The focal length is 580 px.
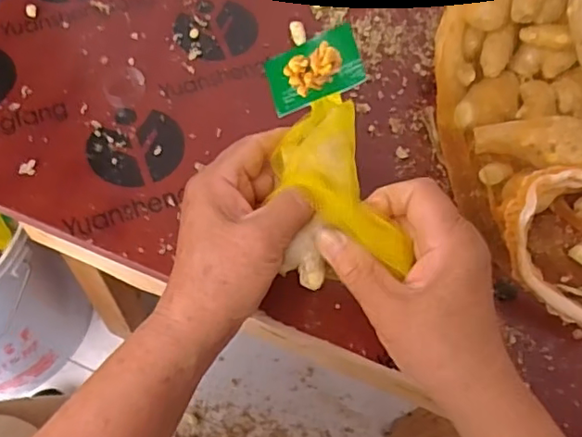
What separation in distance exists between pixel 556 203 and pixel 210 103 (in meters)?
0.27

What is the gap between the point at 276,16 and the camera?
0.52m

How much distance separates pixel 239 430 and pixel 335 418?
5.27 inches

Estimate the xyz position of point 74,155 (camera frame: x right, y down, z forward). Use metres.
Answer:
(-0.160, -0.047, 0.432)

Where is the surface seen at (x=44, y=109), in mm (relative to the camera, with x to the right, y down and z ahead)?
(-189, -84, 449)

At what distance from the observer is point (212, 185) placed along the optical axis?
0.32 m

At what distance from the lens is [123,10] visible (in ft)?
1.66

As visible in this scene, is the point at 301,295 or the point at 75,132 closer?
the point at 301,295

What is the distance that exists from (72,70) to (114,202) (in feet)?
0.43

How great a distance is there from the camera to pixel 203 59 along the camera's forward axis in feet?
1.60

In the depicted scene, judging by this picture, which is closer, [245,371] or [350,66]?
[350,66]

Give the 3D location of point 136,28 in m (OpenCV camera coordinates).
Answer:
(-0.132, -0.162, 0.498)

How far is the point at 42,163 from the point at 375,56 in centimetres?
28.1

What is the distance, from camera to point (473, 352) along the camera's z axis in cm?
28.8

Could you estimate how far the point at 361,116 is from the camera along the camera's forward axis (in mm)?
465

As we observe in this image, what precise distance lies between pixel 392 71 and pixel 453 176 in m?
0.11

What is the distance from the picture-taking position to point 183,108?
46.0cm

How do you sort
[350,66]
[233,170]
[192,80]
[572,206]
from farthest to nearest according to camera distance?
1. [192,80]
2. [572,206]
3. [350,66]
4. [233,170]

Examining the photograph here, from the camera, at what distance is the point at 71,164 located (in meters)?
0.43

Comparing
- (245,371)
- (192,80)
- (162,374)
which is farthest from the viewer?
(245,371)

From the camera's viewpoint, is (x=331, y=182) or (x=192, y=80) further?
(x=192, y=80)

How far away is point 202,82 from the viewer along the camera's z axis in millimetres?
473

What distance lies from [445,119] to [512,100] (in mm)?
52
